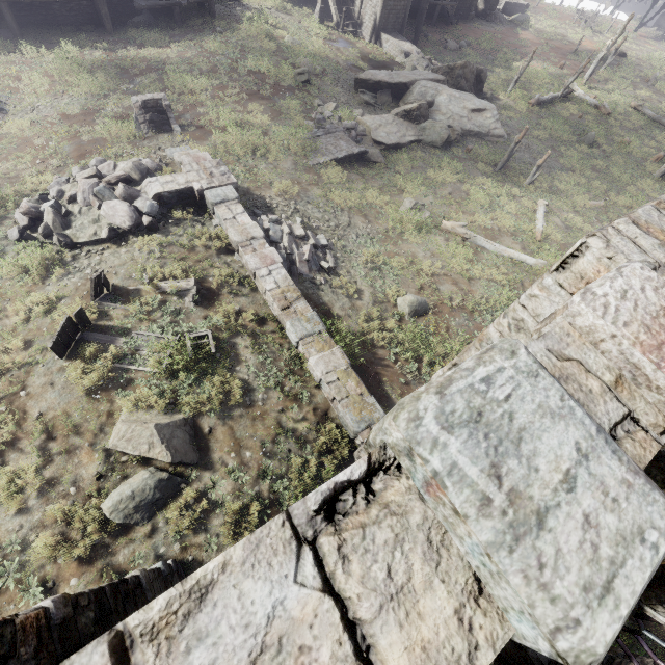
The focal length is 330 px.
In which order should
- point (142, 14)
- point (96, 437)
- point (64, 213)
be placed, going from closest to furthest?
1. point (96, 437)
2. point (64, 213)
3. point (142, 14)

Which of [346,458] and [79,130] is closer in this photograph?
[346,458]

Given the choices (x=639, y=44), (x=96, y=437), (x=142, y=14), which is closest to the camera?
(x=96, y=437)

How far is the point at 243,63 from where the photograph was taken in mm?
18203

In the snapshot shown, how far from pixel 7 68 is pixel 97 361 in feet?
64.6

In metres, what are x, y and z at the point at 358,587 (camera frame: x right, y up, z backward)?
(0.07, -0.72, -0.93)

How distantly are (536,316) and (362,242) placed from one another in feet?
33.9

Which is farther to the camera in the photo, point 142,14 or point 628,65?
point 628,65

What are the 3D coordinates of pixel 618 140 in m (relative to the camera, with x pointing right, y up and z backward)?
(21.27, 14.24, -24.70)

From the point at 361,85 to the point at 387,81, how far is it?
165cm

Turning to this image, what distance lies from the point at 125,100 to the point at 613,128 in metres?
34.2

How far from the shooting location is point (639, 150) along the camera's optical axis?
24.2 m

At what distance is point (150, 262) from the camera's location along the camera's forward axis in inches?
353

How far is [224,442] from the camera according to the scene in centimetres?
686

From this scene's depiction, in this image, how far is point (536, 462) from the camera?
1018mm

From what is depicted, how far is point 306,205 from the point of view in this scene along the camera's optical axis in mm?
12445

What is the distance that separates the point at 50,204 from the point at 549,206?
20.2 meters

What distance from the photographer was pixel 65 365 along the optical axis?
23.0ft

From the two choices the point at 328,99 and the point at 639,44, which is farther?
the point at 639,44

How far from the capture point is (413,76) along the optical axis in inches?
813

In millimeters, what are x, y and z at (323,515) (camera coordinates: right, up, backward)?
(-27, -555, -1007)

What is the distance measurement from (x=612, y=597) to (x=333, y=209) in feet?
43.9

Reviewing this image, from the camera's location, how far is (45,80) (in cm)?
1571
